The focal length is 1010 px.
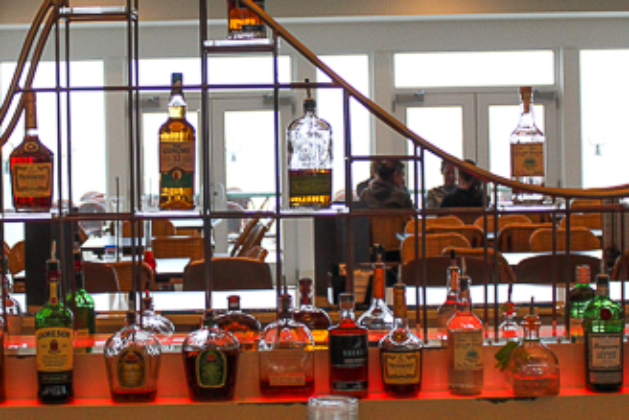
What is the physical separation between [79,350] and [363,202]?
893 mm

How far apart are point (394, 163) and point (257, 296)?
116cm

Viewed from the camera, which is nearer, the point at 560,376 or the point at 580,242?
the point at 560,376

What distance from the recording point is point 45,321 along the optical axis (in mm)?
2253

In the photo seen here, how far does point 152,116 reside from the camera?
9701 mm

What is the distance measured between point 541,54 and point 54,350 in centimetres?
825

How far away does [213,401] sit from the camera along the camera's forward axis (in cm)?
228

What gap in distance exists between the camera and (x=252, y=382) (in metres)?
2.34

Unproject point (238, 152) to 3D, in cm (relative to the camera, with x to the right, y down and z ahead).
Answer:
(-73, -56, 972)

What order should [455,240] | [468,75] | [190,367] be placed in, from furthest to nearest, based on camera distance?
[468,75], [455,240], [190,367]

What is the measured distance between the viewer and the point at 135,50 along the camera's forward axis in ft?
7.98

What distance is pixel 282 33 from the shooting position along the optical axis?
231 cm

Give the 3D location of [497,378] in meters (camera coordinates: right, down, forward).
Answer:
(0.42, 0.39, 2.39)

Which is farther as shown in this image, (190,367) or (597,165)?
(597,165)

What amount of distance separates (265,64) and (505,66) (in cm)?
231

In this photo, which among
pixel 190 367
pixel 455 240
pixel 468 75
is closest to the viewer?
pixel 190 367

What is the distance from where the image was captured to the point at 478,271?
384cm

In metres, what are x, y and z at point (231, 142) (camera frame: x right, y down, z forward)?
(-0.81, -0.65, 9.70)

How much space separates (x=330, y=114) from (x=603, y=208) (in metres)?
8.65

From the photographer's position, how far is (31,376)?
232cm

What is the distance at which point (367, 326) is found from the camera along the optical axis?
2.43 m

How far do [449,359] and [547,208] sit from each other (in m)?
0.42
